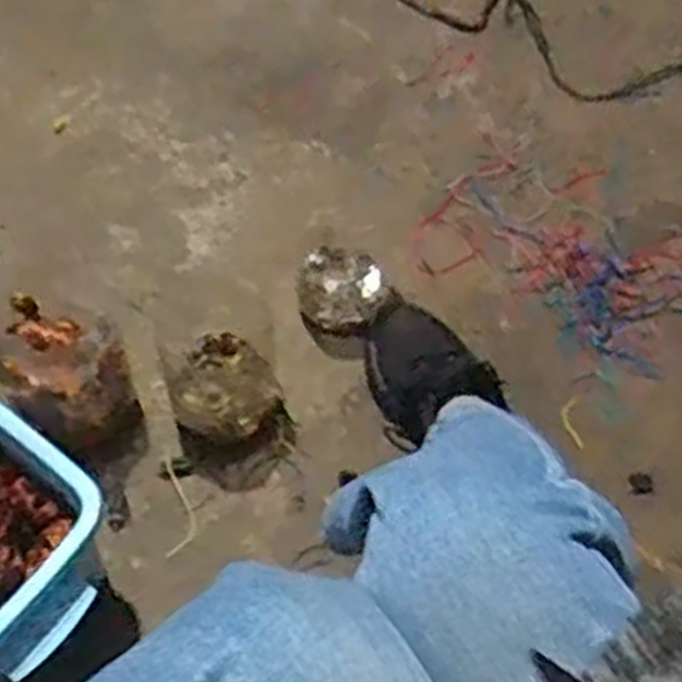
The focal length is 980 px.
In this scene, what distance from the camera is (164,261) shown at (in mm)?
1025

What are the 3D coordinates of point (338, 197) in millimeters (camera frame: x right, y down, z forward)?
(-3, -158, 1080)

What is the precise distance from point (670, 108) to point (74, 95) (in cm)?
67.8

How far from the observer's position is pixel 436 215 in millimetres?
1067

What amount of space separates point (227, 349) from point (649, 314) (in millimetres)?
438

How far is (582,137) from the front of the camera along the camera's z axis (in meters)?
1.097

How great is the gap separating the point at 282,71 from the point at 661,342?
530 mm

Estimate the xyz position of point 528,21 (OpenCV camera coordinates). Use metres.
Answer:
(0.227, -0.387, 1.186)

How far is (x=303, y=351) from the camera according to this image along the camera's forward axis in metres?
0.973

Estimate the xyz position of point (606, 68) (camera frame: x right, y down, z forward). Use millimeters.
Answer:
(311, -319, 1143)

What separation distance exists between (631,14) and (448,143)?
30.7 cm

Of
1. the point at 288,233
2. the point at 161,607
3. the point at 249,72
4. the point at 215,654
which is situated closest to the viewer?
the point at 215,654

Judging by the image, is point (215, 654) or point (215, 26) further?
point (215, 26)

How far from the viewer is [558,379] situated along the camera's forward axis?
38.28 inches

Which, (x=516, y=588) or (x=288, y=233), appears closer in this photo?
(x=516, y=588)

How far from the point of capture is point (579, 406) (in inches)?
37.91

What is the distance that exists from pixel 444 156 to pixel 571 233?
16.9 centimetres

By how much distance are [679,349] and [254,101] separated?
1.792ft

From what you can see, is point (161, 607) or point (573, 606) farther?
point (161, 607)

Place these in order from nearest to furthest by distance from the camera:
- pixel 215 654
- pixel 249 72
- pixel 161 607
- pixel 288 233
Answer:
1. pixel 215 654
2. pixel 161 607
3. pixel 288 233
4. pixel 249 72

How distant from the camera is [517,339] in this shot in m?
0.993

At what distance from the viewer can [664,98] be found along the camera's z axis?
3.679 feet

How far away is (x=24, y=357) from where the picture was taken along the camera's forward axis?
838 millimetres
